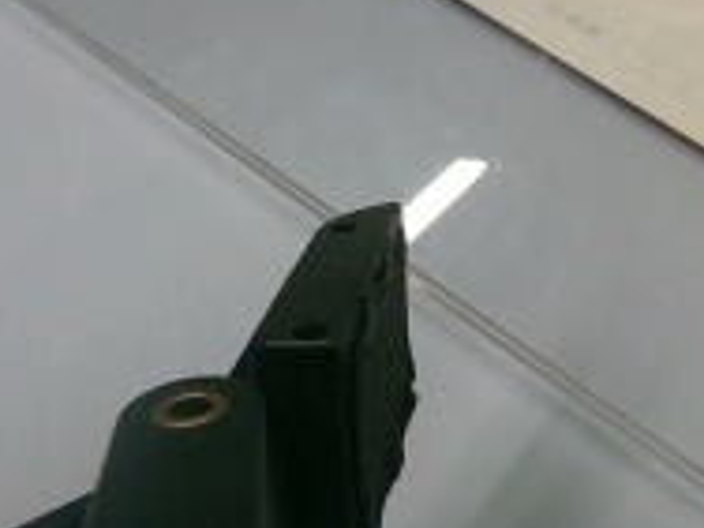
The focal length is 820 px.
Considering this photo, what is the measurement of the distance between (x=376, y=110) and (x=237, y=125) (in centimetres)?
2.9

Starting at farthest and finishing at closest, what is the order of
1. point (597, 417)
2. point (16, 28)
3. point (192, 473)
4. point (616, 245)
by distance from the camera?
point (16, 28)
point (616, 245)
point (597, 417)
point (192, 473)

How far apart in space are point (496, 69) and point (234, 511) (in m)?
0.146

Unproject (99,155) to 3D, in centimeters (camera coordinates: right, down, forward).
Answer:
(-4.8, -2.1, 17.5)

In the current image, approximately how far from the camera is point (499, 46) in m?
0.194

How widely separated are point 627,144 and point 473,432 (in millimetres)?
79

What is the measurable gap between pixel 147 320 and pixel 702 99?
5.14 inches

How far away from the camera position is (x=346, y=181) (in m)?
0.170

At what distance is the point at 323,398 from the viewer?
8.2 centimetres

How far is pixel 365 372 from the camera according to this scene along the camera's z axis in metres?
0.086

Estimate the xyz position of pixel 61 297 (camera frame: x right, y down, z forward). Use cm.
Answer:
(-4.9, 0.6, 15.5)

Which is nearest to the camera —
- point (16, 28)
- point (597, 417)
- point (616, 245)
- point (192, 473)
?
point (192, 473)

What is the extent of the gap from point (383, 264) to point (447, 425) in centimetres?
4.8

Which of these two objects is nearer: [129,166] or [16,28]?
[129,166]

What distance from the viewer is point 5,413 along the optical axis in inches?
5.62

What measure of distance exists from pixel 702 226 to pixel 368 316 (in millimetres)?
101

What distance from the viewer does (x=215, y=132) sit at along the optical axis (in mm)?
178

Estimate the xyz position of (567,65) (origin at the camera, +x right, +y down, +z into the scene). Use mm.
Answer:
(51, -47, 189)

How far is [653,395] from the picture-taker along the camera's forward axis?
0.454ft

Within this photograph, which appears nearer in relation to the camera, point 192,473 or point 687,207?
point 192,473

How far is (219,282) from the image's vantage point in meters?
0.156

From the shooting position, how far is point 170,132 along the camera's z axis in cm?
17.8

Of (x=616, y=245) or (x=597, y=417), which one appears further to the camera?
(x=616, y=245)
